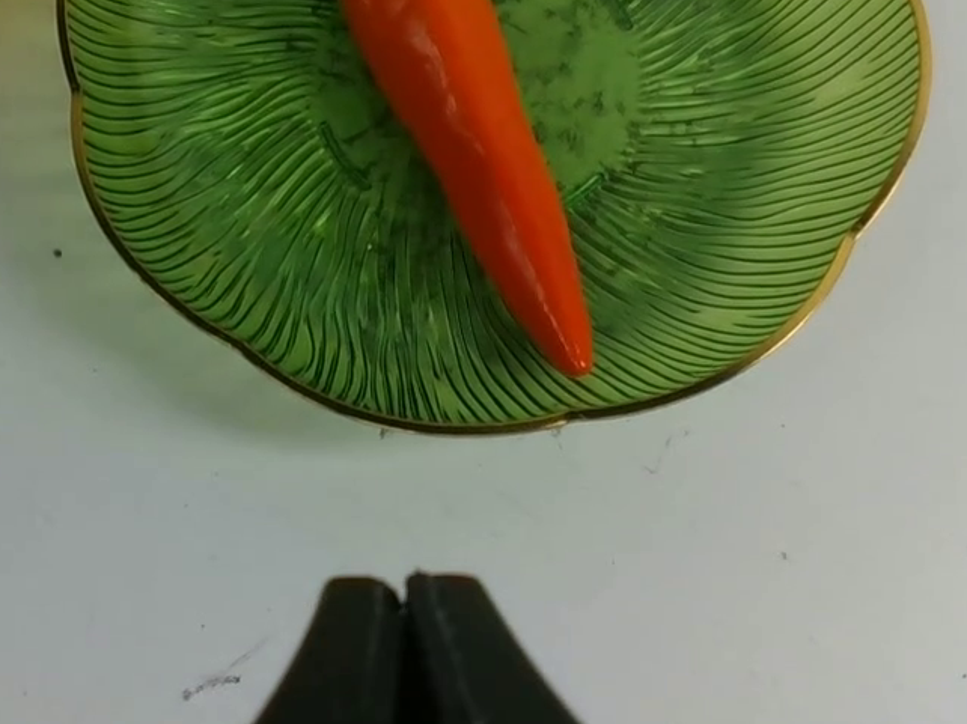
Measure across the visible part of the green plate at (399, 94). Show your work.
Physical span ≈ 23.7 cm
Edges: (76, 94), (925, 94)
Span in pixels = 925 − 76 = 849 px
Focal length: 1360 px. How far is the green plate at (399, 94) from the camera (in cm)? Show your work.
Distance from the camera = focal length × physical span / span in pixels = 1360 × 23.7 / 849 = 38.0 cm
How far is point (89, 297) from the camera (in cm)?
40.3
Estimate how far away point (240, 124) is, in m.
0.40
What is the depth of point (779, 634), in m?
0.38
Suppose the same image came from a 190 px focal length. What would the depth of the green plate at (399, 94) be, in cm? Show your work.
Distance from the camera = focal length × physical span / span in pixels = 190 × 23.7 / 849 = 5.3 cm
